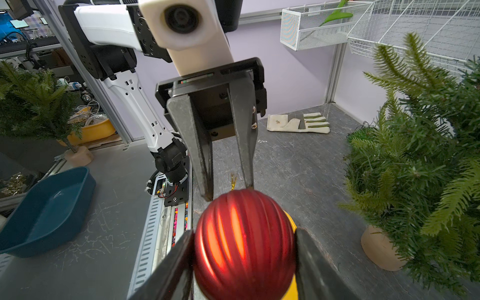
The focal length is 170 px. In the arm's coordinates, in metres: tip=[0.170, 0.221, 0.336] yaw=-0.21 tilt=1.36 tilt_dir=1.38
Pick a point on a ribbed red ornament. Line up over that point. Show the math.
Ribbed red ornament: pixel (244, 244)
Where the gripper would land: (242, 241)
Error right in the picture ≈ 0.003 m
Error up in the picture ≈ -0.012 m
Picture right, in the arm's axes = (cos(yaw), sin(yaw)) = (cos(-0.21), sin(-0.21)) = (0.978, -0.208)
Picture up, in the arm's axes = (-sin(yaw), cos(yaw)) = (0.208, 0.978)
Move = error right * picture right + error up * picture up = 0.003 * (0.978, -0.208) + (-0.012) * (0.208, 0.978) = (0.000, -0.012) m
Target = tip + move = (0.170, 0.221) + (0.000, -0.012) = (0.170, 0.209) m
Distance to move = sqrt(0.000^2 + (-0.012)^2) = 0.012 m
Lined up before the move (within 0.02 m)? 0.012 < 0.02, so yes
